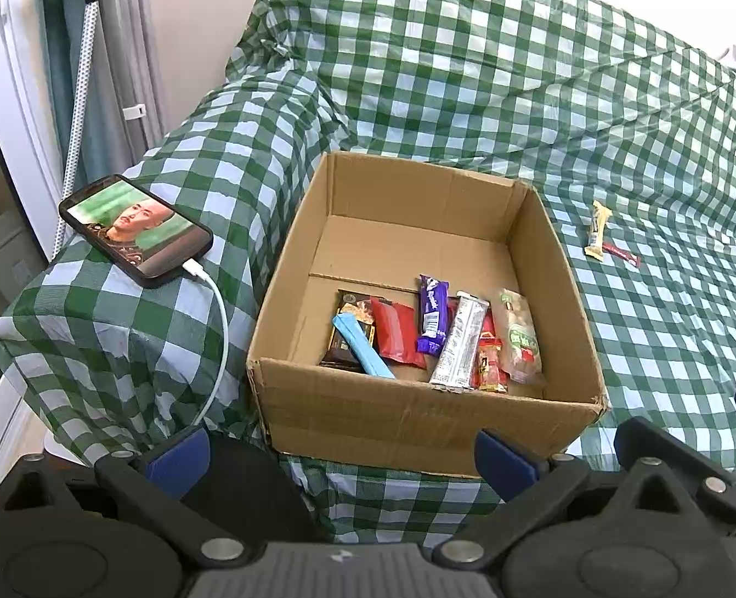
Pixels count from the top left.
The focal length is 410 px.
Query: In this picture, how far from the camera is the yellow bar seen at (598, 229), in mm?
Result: around 631 millimetres
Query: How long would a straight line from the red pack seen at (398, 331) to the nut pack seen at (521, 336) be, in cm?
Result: around 12.9 centimetres
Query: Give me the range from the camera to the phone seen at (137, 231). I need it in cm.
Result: around 30.0 centimetres
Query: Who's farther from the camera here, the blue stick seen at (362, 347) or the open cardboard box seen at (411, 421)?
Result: the blue stick
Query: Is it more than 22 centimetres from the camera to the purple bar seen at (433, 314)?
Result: yes
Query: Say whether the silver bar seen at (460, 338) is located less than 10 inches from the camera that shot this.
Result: no
